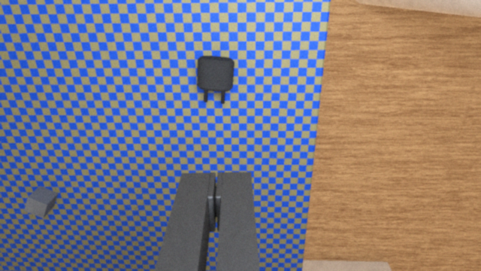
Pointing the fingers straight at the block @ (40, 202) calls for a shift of 241 millimetres left and 162 millimetres down.
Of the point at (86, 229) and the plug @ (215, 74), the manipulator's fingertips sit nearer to the plug @ (215, 74).
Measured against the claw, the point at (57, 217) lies left.
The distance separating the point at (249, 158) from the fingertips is 237 millimetres.
